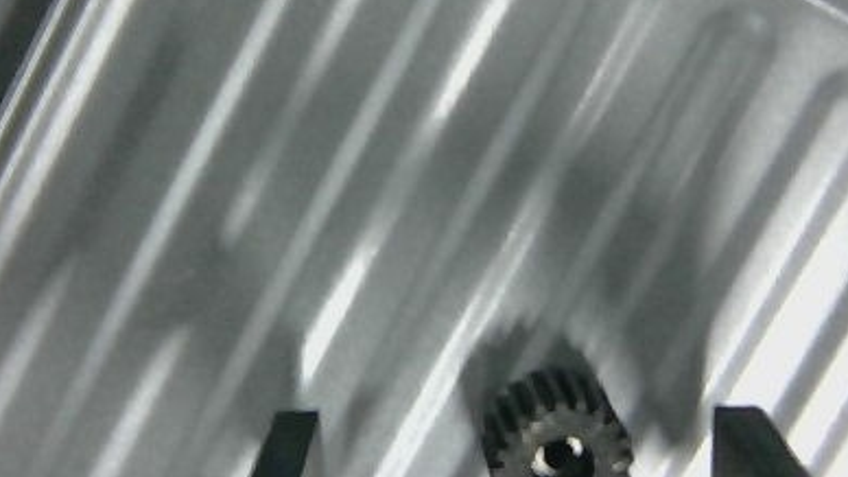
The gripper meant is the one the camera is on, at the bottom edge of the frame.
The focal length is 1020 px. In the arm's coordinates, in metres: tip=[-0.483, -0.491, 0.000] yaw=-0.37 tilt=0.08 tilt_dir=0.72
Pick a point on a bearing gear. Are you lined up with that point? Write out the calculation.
Bearing gear: pixel (558, 454)
Where the gripper would land: (514, 460)
Offset right in the image ≈ 0.006 m
Offset up in the image ≈ 0.004 m
Image right, in the arm's axes = (cos(yaw), sin(yaw)) = (cos(-0.37), sin(-0.37)) = (0.932, -0.362)
Image up, in the arm's axes = (-sin(yaw), cos(yaw)) = (0.362, 0.932)
Move = offset right × image right + offset up × image up = 0.006 × (0.932, -0.362) + 0.004 × (0.362, 0.932) = (0.007, 0.002) m
Goal = tip + move = (-0.483, -0.491) + (0.007, 0.002) = (-0.476, -0.489) m
Length of the move = √(0.007² + 0.002²) = 0.007 m
Lined up (within 0.02 m)? 0.007 < 0.02, so yes
